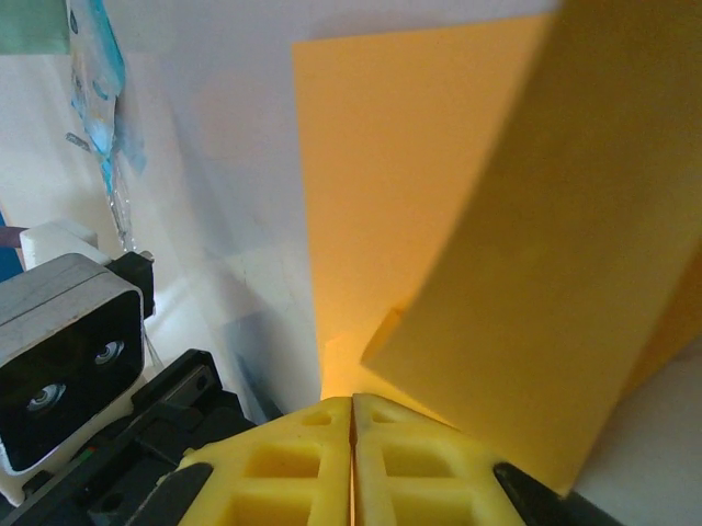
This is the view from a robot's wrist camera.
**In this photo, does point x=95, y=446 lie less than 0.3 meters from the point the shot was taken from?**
yes

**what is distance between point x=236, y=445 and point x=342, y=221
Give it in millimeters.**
approximately 42 millimeters

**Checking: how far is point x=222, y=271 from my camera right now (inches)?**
approximately 7.1 inches

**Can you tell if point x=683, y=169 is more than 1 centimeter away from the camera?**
yes

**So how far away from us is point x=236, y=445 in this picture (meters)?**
approximately 0.069 meters

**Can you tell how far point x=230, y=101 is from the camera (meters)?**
approximately 0.122 meters

